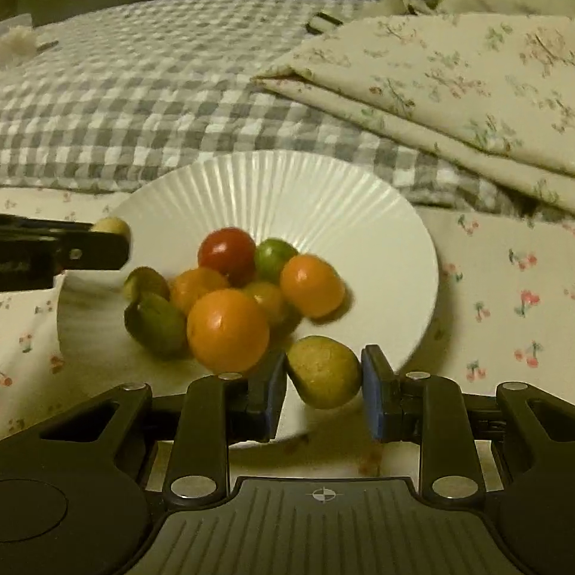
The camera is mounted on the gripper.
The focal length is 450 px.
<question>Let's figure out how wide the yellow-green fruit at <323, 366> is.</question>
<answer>about 0.8in</answer>
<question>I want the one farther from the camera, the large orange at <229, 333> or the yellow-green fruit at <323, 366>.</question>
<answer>the large orange</answer>
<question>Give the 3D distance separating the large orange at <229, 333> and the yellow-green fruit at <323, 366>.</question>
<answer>about 3.1in</answer>
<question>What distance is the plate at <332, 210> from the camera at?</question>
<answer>about 11.0in</answer>
